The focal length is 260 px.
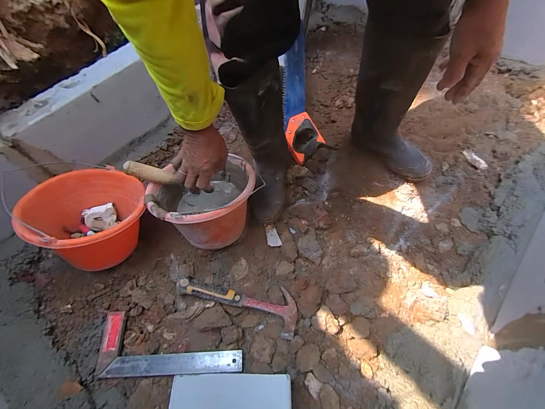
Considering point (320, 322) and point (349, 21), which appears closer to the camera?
point (320, 322)

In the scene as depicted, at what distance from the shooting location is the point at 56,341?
0.573 metres

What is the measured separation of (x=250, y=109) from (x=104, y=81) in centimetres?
44.1

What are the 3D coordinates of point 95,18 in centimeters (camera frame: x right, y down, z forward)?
(-49.6, -52.1, 71.8)

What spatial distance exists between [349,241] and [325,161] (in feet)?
0.824

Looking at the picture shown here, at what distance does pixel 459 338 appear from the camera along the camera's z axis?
486 millimetres

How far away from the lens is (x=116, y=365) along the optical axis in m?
0.538

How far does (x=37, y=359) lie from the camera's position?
534mm

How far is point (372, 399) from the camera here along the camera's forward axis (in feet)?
1.572

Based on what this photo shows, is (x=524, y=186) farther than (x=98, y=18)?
No

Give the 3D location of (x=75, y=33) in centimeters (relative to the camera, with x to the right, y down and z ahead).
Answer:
(-55.1, -47.8, 71.6)

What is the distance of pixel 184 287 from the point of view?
57.7cm

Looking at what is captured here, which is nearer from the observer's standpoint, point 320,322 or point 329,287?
point 320,322

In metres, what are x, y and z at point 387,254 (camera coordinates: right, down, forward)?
(0.285, 0.124, 0.636)

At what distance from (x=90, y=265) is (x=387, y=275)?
2.312 ft

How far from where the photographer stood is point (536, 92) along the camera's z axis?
0.836m

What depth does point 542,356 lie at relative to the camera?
336 millimetres

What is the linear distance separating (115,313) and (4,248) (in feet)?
1.234

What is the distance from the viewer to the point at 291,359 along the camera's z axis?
0.536 metres

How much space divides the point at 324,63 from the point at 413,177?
2.037ft

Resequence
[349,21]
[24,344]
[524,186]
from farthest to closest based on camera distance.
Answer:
1. [349,21]
2. [524,186]
3. [24,344]

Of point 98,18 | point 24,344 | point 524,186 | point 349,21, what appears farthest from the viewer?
point 349,21

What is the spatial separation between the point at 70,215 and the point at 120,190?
5.02 inches
